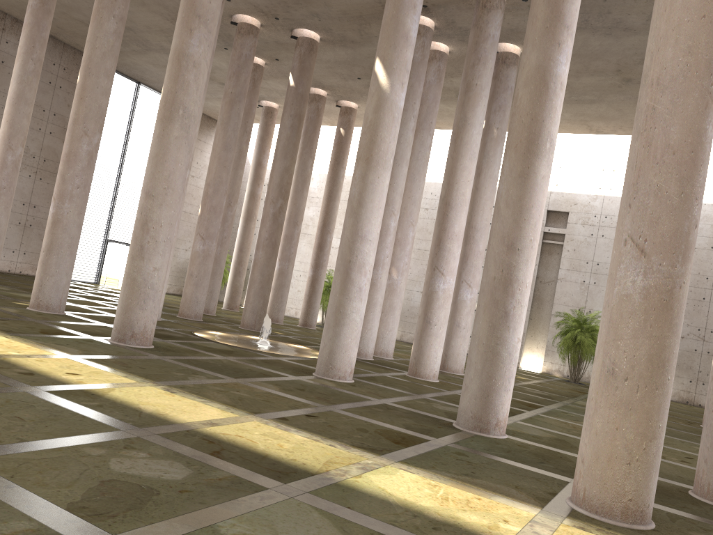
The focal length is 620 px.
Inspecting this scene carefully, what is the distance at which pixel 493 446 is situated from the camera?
8902 mm

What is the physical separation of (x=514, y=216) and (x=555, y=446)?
373 cm

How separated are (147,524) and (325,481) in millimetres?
2036

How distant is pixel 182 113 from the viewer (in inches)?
483

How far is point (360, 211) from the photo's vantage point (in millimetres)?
12806

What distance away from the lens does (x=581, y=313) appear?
2717 centimetres

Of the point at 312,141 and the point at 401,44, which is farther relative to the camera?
the point at 312,141

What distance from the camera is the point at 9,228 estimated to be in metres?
26.6

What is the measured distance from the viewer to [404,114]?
61.3ft

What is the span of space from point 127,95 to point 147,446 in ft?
95.2

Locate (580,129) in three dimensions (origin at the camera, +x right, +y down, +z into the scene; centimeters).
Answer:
(949, -583, 2618)

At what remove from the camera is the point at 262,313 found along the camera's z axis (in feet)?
69.0

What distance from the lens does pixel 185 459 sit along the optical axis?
18.5 feet

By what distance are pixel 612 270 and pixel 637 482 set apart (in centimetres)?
218

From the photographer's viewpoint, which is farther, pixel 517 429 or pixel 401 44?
pixel 401 44

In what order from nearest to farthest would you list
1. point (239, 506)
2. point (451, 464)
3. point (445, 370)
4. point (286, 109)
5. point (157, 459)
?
point (239, 506)
point (157, 459)
point (451, 464)
point (445, 370)
point (286, 109)

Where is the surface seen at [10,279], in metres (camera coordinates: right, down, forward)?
(-13.04, 0.46, 23.28)

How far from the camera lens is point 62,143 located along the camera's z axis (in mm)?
28137

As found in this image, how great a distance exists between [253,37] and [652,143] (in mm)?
17485

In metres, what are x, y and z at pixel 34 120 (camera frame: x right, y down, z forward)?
(-14.01, -6.41, 26.86)

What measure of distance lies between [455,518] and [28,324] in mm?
10266

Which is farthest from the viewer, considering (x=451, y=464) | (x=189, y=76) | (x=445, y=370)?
(x=445, y=370)

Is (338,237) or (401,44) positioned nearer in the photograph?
(401,44)
